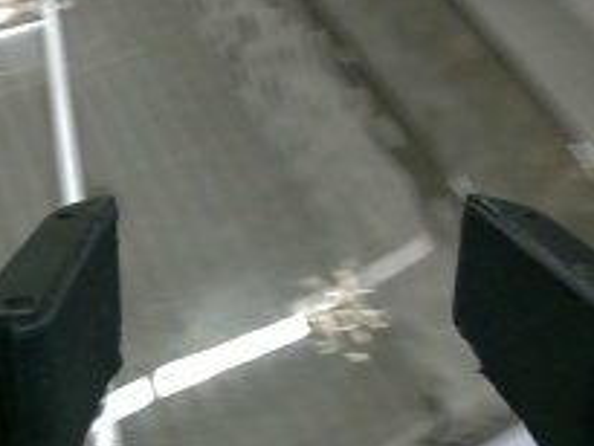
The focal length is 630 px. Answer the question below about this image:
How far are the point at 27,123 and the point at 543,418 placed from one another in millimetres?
216

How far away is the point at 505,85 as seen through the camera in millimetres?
202

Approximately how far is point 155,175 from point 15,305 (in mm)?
176

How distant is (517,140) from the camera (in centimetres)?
20.5

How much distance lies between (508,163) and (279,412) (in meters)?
0.110

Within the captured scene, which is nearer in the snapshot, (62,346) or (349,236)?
(62,346)

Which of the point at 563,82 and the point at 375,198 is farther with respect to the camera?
the point at 563,82

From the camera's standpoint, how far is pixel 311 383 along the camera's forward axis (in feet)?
0.695

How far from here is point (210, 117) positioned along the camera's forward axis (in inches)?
10.18

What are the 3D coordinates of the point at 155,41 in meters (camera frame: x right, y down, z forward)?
(-0.063, -0.081, 0.273)

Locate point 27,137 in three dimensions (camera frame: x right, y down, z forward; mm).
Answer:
(-105, -33, 236)

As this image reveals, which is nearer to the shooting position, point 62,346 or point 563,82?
point 62,346

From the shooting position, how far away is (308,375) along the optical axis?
21.3 centimetres

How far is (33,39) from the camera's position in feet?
0.857

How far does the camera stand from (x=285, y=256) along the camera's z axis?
234 mm

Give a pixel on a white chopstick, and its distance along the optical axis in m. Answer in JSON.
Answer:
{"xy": [62, 123], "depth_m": 0.242}

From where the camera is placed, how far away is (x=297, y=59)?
219 mm

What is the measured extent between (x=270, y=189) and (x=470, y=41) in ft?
0.294
